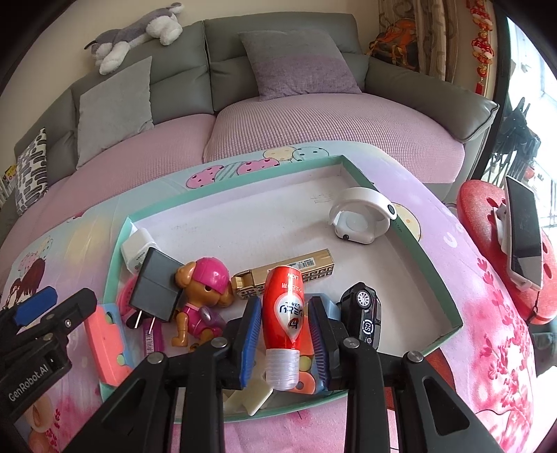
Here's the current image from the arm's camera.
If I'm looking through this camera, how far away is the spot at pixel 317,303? It's about 10.6 cm away.
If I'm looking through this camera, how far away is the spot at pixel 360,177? It's about 22.4 cm away.
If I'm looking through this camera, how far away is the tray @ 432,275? It's about 14.2 cm away.
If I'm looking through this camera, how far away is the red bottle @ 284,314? It's about 10.5 cm away.
